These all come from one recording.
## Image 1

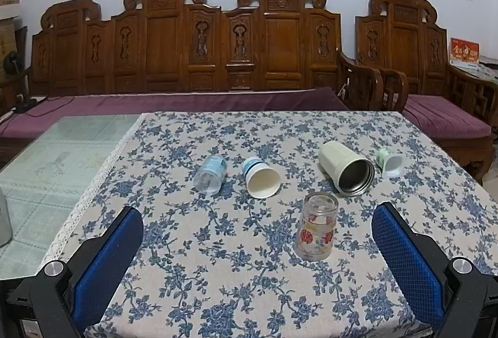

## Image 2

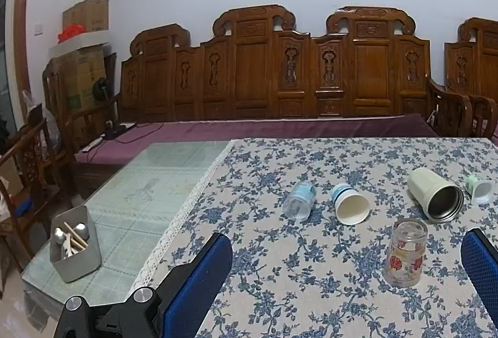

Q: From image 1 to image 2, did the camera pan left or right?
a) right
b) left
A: b
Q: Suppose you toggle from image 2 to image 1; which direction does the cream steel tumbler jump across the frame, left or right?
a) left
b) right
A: a
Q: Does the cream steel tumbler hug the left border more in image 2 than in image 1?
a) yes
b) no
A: b
